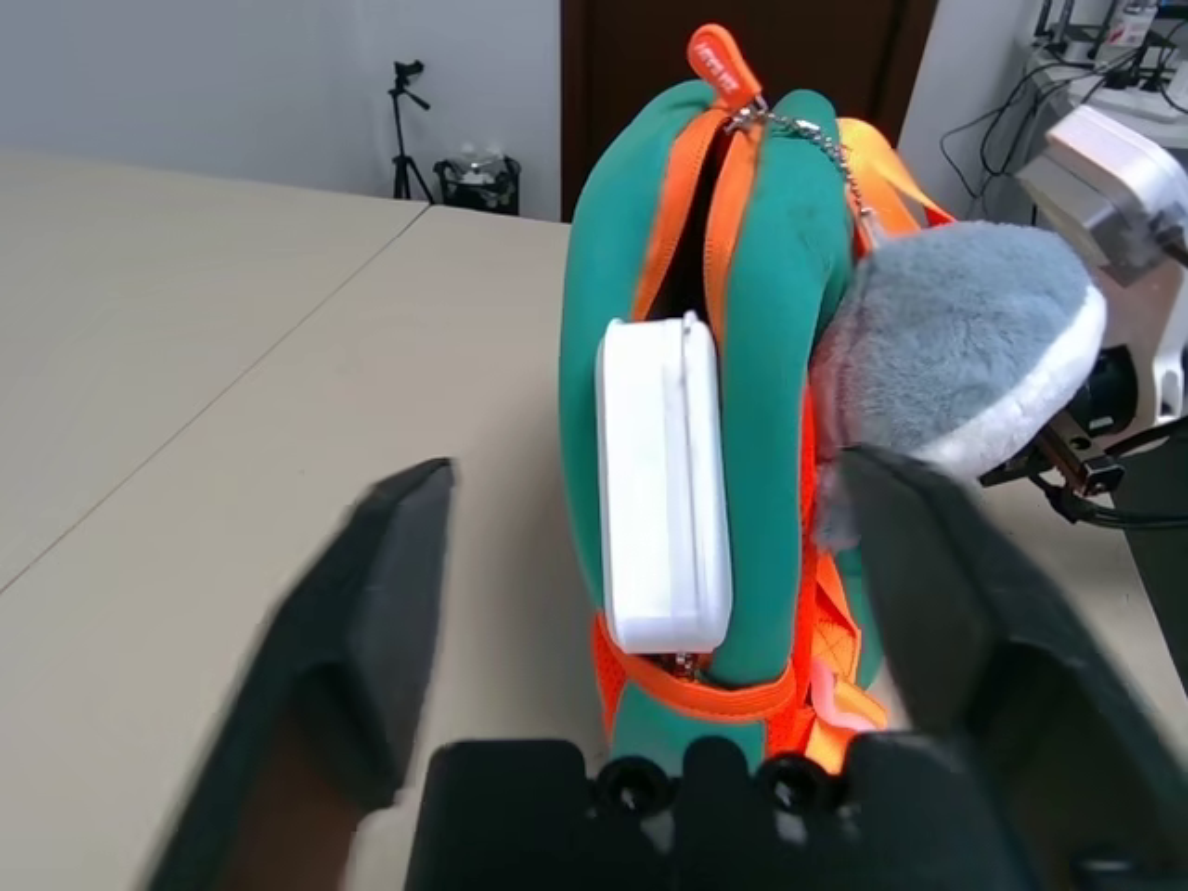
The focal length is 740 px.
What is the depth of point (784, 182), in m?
0.204
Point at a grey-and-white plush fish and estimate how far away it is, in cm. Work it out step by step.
Location: (955, 344)
Edge pixels: (818, 415), (1090, 275)
Size in pixels = √((1090 - 818)² + (415 - 275)²) = 306 px
Actual size ≈ 7.9 cm
Distance = focal length × actual size / size in pixels = 740 × 7.9 / 306 = 19.1 cm
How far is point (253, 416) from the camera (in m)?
0.476
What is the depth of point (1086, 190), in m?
0.235
